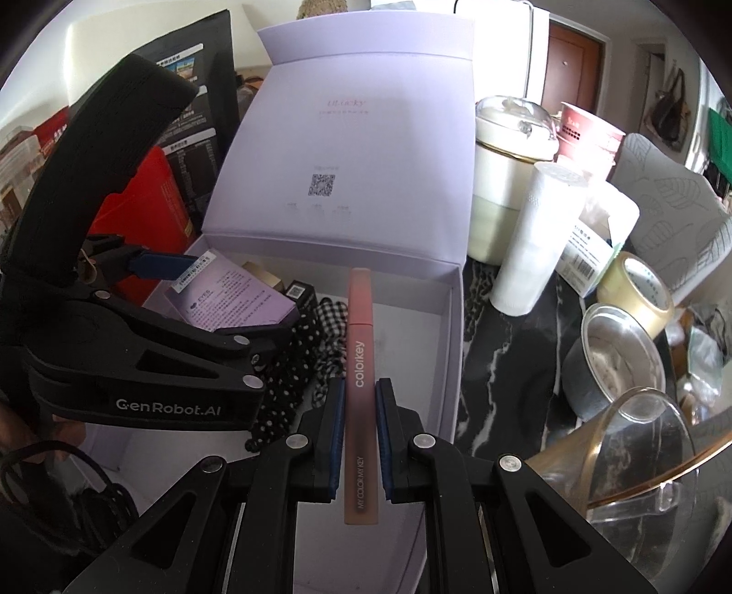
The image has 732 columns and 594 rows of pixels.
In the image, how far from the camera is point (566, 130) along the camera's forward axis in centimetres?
20.1

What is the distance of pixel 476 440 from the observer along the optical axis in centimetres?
16.1

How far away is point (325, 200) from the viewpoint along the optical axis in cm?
19.7

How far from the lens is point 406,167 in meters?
0.186

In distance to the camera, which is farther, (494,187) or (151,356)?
(494,187)

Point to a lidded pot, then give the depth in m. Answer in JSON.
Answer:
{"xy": [508, 183], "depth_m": 0.185}

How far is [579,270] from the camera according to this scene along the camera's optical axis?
22.7 centimetres

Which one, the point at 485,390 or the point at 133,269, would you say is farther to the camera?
the point at 485,390

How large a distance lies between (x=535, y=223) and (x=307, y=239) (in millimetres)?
165

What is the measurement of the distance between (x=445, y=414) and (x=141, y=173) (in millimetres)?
261

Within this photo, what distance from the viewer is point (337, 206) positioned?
0.640 feet

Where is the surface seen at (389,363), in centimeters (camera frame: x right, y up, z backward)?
(2.1, -3.6, -19.6)

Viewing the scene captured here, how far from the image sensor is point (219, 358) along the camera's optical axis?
3.78 inches

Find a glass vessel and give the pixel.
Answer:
(641, 457)

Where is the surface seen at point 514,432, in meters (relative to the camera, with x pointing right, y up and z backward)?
(0.108, -0.084, -0.162)

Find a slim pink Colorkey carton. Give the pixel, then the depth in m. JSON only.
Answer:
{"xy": [360, 347], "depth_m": 0.130}

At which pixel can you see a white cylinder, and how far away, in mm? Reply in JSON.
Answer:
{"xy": [535, 238], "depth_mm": 167}

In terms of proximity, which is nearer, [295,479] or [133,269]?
[295,479]

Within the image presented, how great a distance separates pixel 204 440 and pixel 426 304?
0.637ft

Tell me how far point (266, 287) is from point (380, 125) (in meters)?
0.157

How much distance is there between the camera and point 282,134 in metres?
0.209

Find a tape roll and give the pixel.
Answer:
[641,293]

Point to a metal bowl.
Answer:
[618,357]
